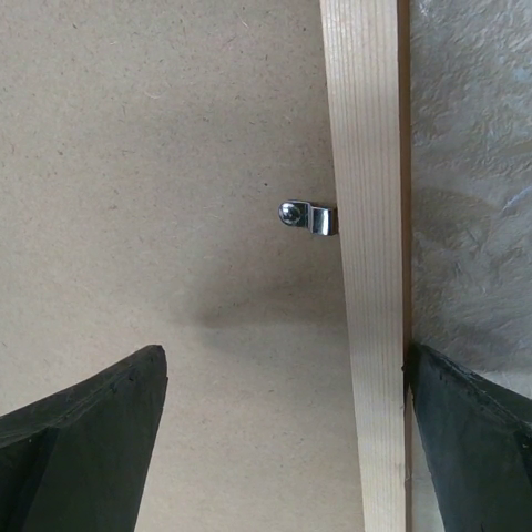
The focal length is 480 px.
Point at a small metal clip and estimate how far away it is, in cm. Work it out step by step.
Pixel: (302, 215)
Opposite edges: (278, 211), (336, 223)
Apparent size = √((336 − 278)² + (223 − 211)²) = 59 px
Real size ≈ 1.7 cm
Distance = focal length × real size / apparent size = 480 × 1.7 / 59 = 13.8 cm
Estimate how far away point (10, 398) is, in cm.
22.4
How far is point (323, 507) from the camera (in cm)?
20.1
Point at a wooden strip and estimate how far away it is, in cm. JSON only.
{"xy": [367, 43], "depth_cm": 10.4}
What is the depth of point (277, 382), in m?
0.171
